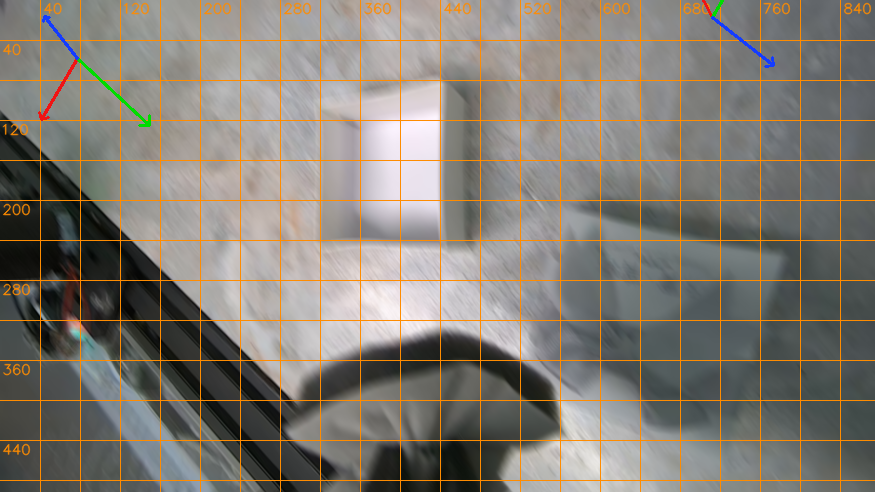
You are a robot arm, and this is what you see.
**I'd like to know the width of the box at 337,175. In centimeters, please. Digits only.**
8

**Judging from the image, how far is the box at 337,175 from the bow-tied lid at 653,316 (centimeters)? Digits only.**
17

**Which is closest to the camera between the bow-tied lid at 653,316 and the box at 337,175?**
bow-tied lid

